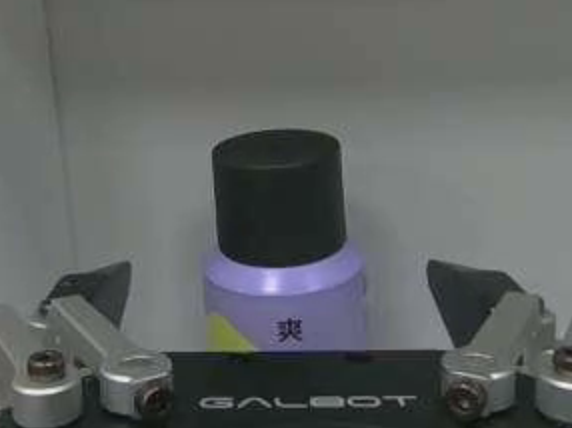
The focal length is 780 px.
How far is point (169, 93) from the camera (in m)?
0.258
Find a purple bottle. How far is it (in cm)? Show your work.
Position in the image: (285, 287)
Endpoints: (219, 241), (347, 241)
Size in the image = 347 − 219 = 128 px
Real size ≈ 3.3 cm
Distance = focal length × real size / size in the image = 780 × 3.3 / 128 = 20.1 cm
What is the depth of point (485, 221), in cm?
25.2
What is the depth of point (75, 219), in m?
0.270
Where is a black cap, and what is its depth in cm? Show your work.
Position in the image: (281, 193)
Endpoints: (275, 130), (283, 267)
Size in the image = √((283 − 275)² + (267 − 130)²) = 137 px
Real size ≈ 3.6 cm
Distance = focal length × real size / size in the image = 780 × 3.6 / 137 = 20.5 cm
